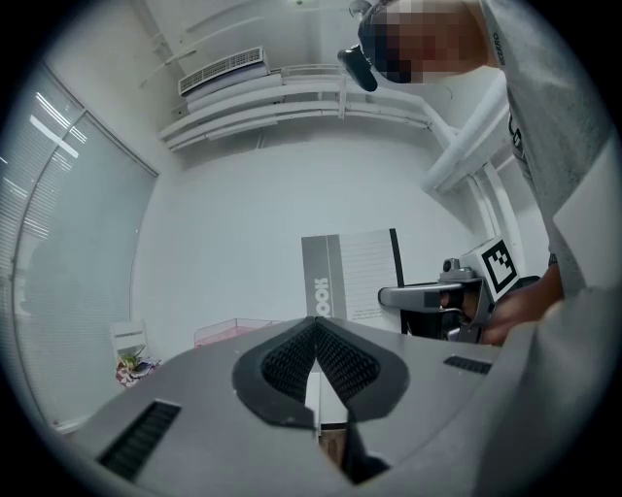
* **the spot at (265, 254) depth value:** 1054 mm.
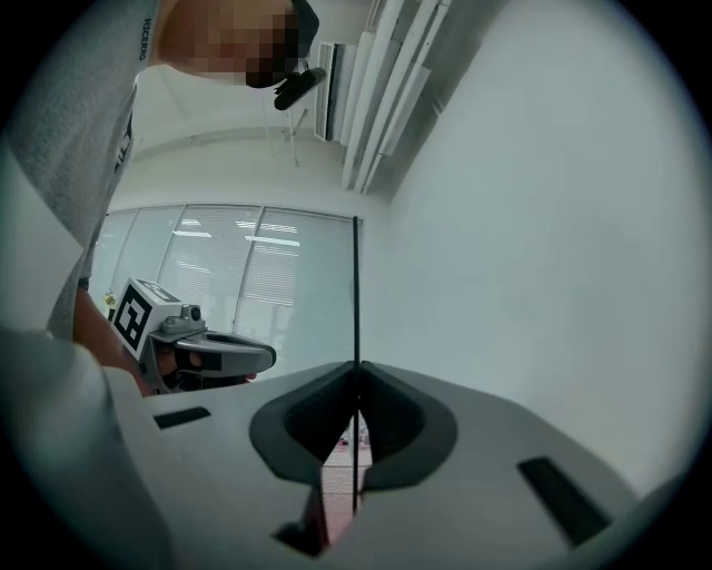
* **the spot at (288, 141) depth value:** 1898 mm.
